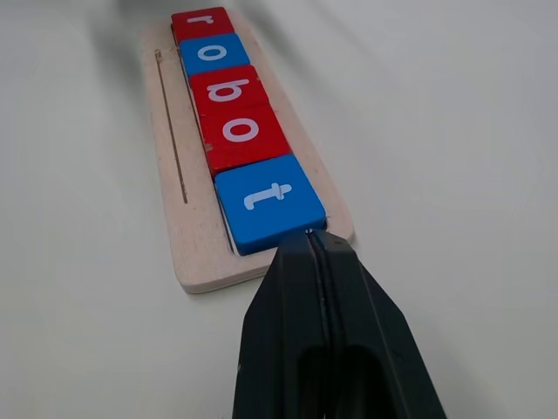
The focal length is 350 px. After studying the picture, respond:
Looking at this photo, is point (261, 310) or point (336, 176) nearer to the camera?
point (261, 310)

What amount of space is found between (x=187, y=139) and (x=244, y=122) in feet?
0.080

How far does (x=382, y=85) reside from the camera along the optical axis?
0.170m

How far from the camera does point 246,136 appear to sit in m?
0.133

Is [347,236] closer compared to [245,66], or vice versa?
[347,236]

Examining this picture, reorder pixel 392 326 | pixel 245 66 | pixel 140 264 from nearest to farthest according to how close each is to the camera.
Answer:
1. pixel 392 326
2. pixel 140 264
3. pixel 245 66

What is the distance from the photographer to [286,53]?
186 millimetres

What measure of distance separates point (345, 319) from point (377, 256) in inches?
2.25

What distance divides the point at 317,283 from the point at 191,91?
0.122m

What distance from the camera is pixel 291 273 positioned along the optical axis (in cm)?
7.0

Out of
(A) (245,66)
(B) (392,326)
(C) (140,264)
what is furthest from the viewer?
(A) (245,66)

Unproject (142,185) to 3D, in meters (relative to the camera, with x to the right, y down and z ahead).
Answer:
(-0.051, -0.009, 0.133)

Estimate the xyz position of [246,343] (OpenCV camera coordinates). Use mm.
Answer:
(-5, 25, 64)

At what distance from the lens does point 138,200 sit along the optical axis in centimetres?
12.9

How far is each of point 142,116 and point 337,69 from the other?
10.0cm

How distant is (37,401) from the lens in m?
0.097

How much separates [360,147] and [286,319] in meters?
0.099

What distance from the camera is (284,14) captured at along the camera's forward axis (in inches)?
8.34

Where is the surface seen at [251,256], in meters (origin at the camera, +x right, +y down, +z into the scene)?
(-0.007, 0.015, 0.109)

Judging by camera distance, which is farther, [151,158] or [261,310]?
[151,158]

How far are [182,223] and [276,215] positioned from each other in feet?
0.108

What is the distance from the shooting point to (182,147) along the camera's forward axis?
13.9 cm

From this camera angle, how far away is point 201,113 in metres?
0.142
